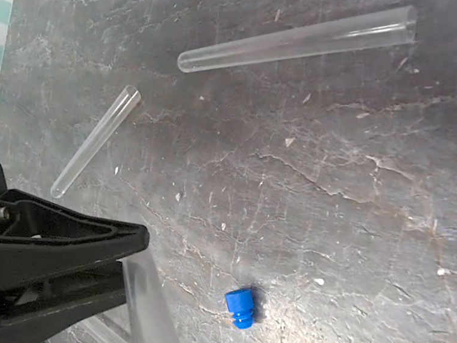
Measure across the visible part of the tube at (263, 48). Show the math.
Physical span ≈ 14.8 cm
Opposite edges: (178, 63), (415, 23)
Apparent span = √((415 - 178)² + (63 - 23)²) = 240 px
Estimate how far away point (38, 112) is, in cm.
47.3
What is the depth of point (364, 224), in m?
0.21
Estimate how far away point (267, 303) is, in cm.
24.7
